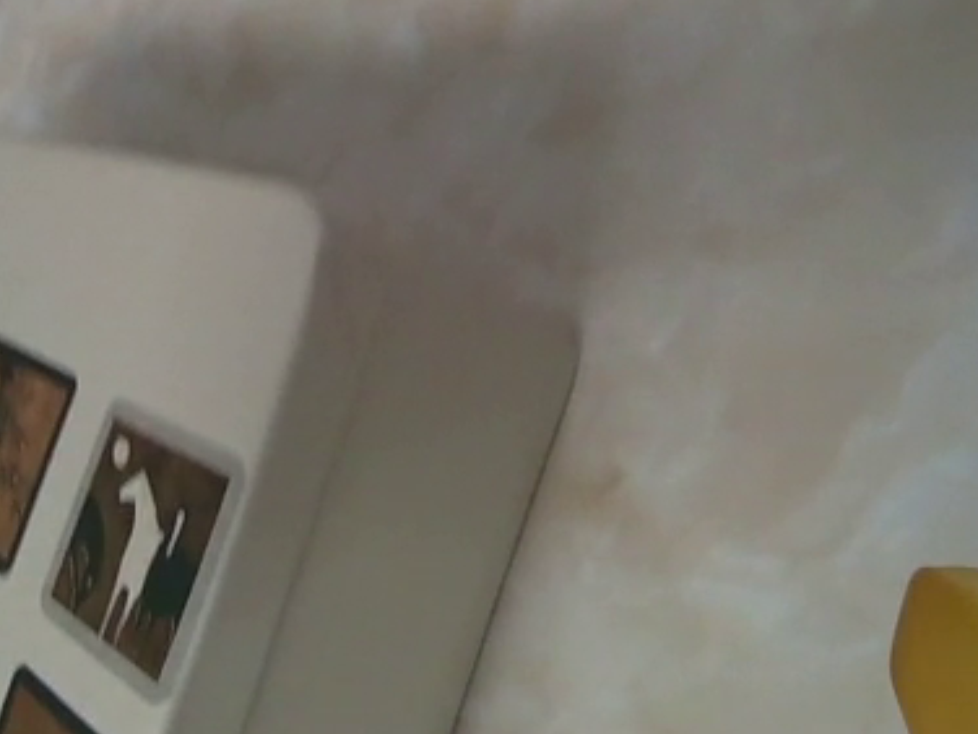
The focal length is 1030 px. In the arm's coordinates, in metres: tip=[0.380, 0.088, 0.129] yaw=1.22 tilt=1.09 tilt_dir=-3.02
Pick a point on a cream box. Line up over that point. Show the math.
Cream box: pixel (76, 303)
Going straight down, the gripper lands at: (838, 671)
Error right in the picture: about -0.105 m
Error up in the picture: about 0.069 m
Picture right, in the arm's axes = (cos(yaw), sin(yaw)) = (cos(1.22), sin(1.22)) = (0.344, 0.939)
Picture up, in the arm's axes = (-sin(yaw), cos(yaw)) = (-0.939, 0.344)
Move = error right * picture right + error up * picture up = -0.105 * (0.344, 0.939) + 0.069 * (-0.939, 0.344) = (-0.101, -0.075) m
Goal = tip + move = (0.380, 0.088) + (-0.101, -0.075) = (0.279, 0.013) m
Distance to move = sqrt((-0.101)^2 + (-0.075)^2) = 0.126 m
Lined up before the move (within 0.02 m)? 0.126 >= 0.02, so no
